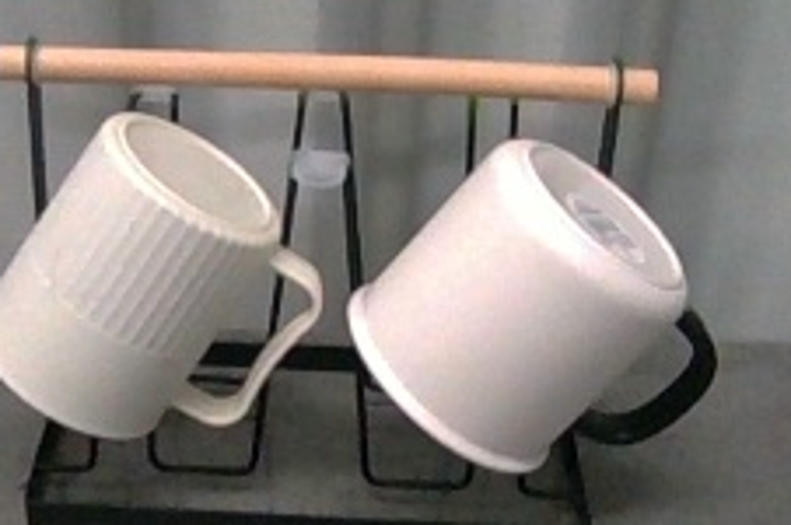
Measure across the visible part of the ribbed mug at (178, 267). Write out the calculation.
Real span ≈ 11.5 cm
Endpoints: (70, 430), (243, 171)
Apparent span = √((243 − 70)² + (430 − 171)²) = 311 px
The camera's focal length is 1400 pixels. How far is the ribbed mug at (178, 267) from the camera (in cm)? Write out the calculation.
Distance from the camera = focal length × real span ÷ apparent span = 1400 × 11.5 ÷ 311 = 51.8 cm
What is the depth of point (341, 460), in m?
0.600
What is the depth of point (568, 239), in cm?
45.5
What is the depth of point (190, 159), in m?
0.514
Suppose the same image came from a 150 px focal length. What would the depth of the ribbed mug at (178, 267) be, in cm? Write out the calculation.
Distance from the camera = focal length × real span ÷ apparent span = 150 × 11.5 ÷ 311 = 5.5 cm
